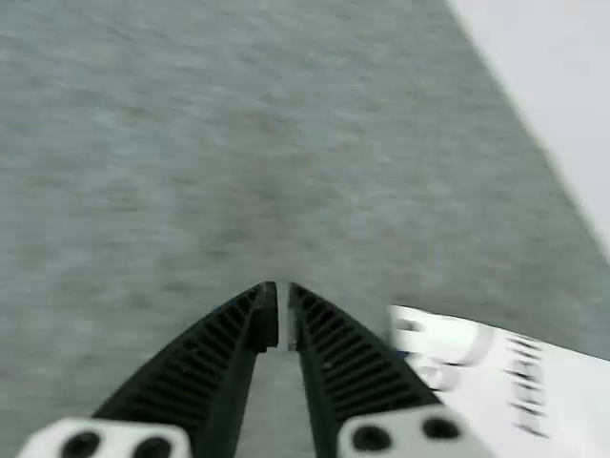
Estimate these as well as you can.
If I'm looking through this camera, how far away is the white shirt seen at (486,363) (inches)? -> Somewhere near 11.8 in.
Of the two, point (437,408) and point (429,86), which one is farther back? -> The farther one is point (429,86).
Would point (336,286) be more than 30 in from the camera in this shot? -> no
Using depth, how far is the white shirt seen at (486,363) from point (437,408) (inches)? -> The distance is about 10.0 in.
